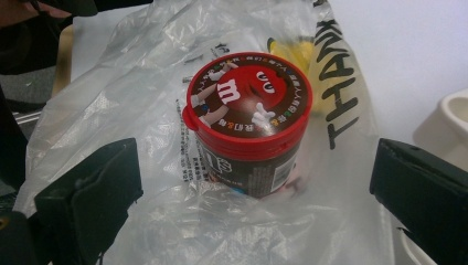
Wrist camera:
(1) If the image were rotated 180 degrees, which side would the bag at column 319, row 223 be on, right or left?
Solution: left
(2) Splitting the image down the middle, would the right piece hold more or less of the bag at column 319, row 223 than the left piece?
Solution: more
